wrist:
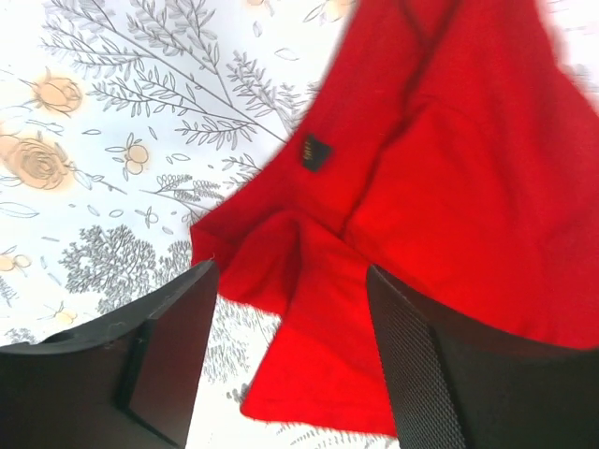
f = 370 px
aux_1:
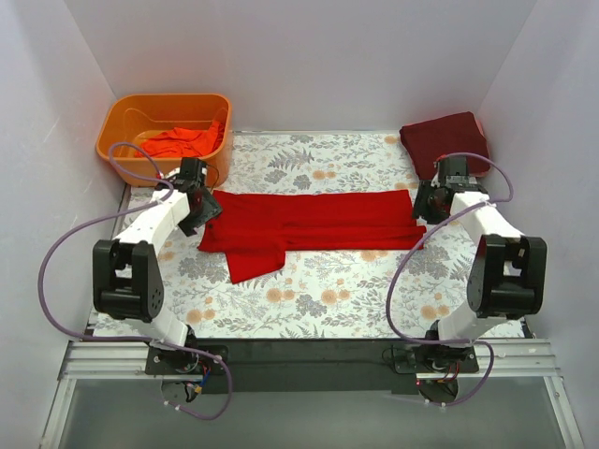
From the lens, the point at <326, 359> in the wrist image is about 26 centimeters away.
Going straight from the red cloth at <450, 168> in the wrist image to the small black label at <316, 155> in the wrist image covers 7 centimeters.
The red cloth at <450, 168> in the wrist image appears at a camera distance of 20 centimeters.
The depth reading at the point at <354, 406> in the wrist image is 28 centimeters.
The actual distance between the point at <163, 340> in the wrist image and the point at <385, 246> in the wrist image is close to 15 centimeters.
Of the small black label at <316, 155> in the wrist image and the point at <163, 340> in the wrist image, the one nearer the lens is the point at <163, 340> in the wrist image.
